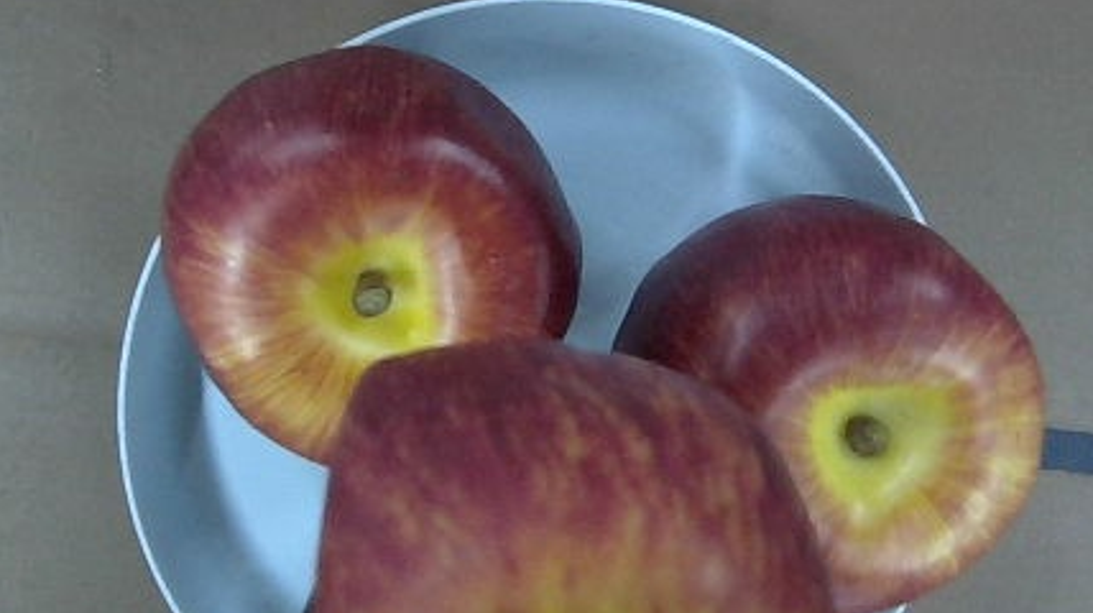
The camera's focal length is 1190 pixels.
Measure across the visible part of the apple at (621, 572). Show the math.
Actual size ≈ 5.1 cm
Edge pixels: (320, 572), (823, 572)
Size in the image = 823 - 320 = 503 px
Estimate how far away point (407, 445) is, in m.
0.122
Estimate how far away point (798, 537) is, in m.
0.122
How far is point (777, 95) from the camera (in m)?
0.251
